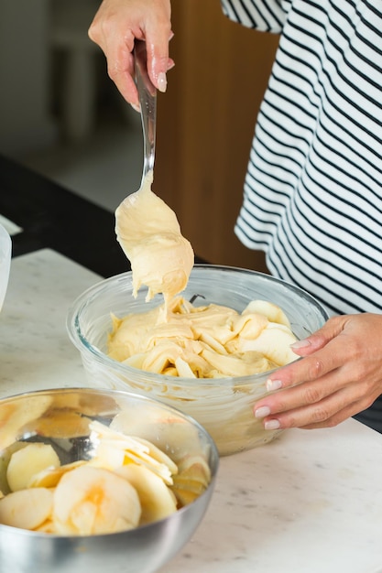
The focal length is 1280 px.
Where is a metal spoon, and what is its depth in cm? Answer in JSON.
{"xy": [150, 211], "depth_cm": 118.9}
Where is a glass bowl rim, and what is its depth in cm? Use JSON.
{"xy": [165, 378], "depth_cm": 102.3}
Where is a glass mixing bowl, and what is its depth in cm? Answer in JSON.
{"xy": [191, 393], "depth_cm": 102.6}
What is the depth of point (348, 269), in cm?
137.0
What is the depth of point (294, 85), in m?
1.445
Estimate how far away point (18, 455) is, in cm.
94.6
